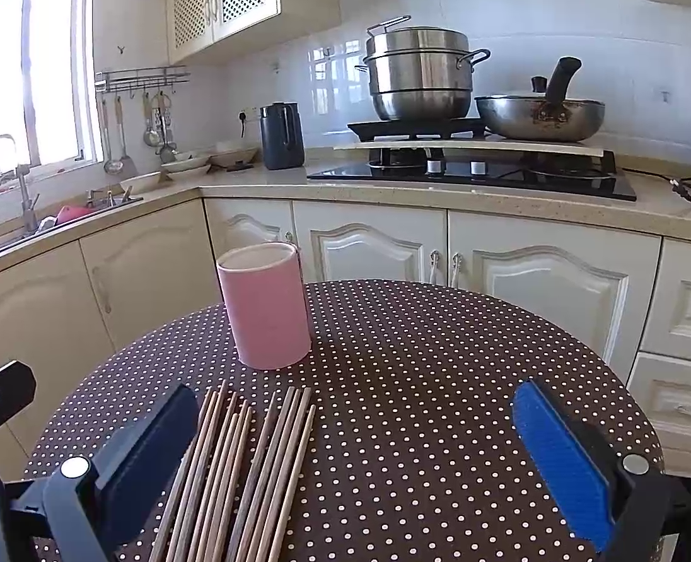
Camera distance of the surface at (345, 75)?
about 1358 mm
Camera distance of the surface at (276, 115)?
about 1214 mm
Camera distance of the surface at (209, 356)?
about 421 mm
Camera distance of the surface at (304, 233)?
about 966 mm
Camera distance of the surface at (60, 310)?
about 851 mm
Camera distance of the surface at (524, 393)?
about 105 mm
